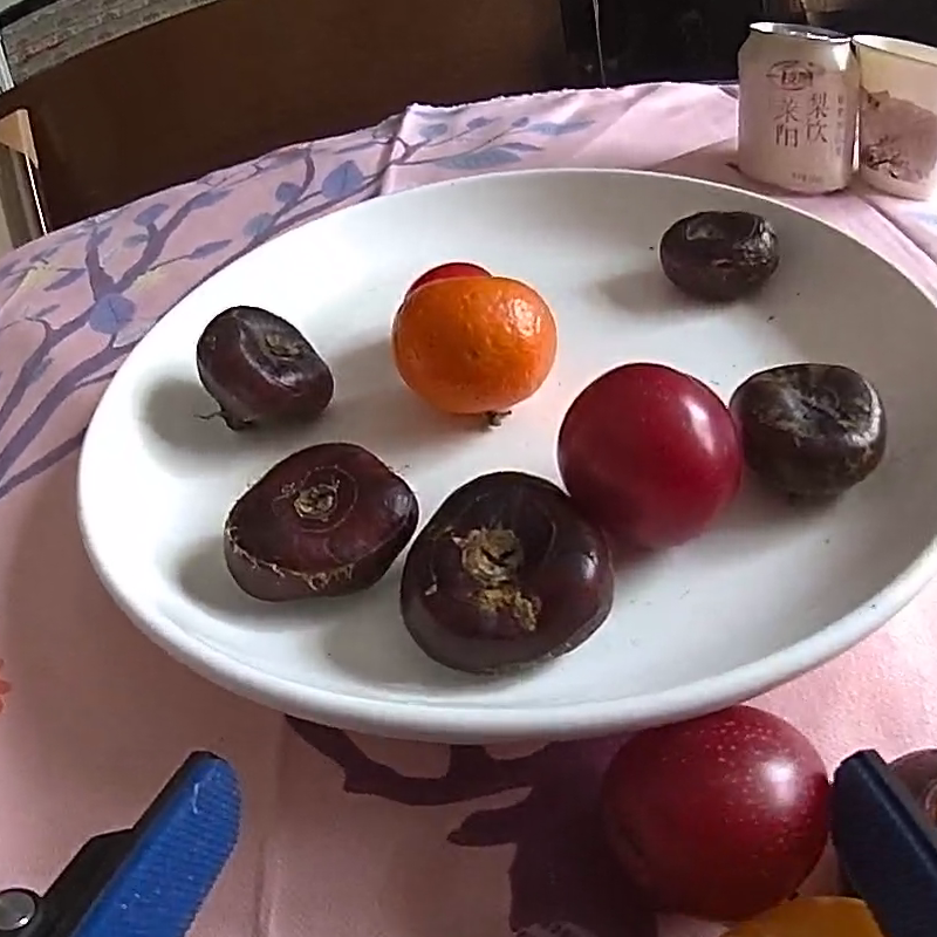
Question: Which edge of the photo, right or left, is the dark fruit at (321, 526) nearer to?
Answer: Left.

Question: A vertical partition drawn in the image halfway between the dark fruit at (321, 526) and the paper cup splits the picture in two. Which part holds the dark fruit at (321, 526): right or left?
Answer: Left.

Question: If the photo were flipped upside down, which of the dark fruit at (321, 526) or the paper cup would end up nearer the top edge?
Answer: The dark fruit.

